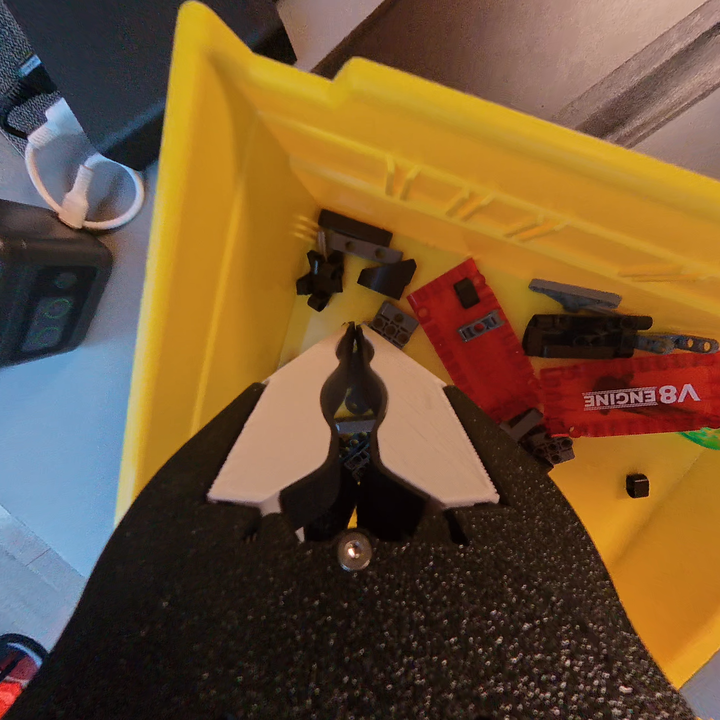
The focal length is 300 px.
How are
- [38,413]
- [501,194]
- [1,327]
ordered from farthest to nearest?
[38,413]
[1,327]
[501,194]

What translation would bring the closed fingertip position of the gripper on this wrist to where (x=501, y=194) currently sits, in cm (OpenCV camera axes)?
(4.0, -3.2, -6.8)

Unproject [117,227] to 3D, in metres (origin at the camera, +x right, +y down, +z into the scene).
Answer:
(-0.138, -0.075, 0.172)

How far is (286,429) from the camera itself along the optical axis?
8.1cm

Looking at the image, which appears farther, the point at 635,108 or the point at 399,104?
the point at 635,108

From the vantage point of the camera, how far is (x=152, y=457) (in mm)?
102

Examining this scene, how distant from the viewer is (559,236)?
0.100m

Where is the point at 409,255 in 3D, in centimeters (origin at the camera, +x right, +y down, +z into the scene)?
(2.7, -5.6, 16.3)

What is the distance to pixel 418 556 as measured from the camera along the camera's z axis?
52mm

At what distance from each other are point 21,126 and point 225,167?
169mm

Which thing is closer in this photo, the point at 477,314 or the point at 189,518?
the point at 189,518

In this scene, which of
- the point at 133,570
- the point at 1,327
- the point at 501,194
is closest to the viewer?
the point at 133,570

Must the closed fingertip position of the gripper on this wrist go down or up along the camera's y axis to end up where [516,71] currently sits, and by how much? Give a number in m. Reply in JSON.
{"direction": "up", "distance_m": 0.121}

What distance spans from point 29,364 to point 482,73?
314 mm

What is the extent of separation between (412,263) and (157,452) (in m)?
0.137

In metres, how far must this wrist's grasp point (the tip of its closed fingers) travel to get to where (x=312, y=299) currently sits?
0.032

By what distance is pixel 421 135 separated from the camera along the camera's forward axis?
0.071m

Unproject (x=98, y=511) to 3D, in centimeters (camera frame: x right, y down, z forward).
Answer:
(-19.9, 11.5, 23.0)

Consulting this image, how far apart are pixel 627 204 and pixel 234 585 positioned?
11.3 centimetres

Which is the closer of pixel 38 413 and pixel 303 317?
pixel 303 317

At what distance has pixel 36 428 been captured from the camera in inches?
8.38

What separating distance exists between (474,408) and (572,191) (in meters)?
0.060

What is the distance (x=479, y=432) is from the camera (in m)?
0.080

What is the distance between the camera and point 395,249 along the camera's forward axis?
0.153 meters

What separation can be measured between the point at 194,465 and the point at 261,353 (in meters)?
0.090

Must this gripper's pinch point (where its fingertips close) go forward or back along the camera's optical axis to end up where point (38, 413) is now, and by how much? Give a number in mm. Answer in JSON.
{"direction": "forward", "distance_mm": 57}

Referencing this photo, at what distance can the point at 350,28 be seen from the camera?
0.141 m
